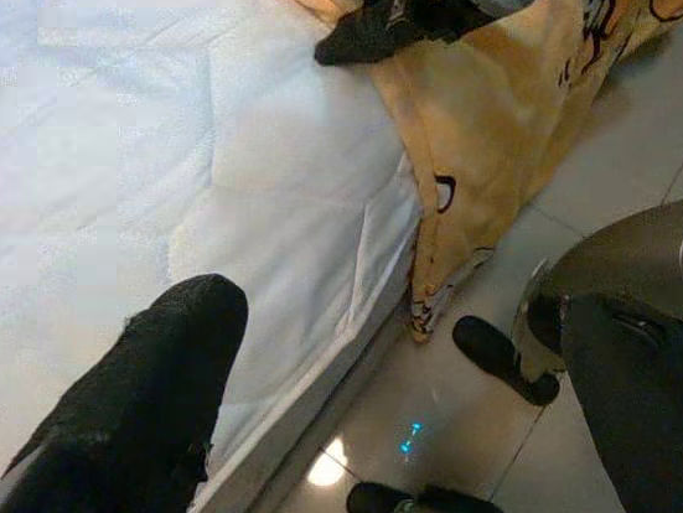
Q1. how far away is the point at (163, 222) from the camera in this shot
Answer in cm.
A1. About 26.6 centimeters.

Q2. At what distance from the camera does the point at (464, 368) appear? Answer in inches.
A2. About 31.9 inches.

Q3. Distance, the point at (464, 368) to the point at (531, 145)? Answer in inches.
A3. About 18.7 inches.

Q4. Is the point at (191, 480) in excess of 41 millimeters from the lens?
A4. Yes.

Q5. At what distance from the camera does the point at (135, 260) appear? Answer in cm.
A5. About 26.0 centimeters.

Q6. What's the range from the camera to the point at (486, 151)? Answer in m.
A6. About 0.369 meters.

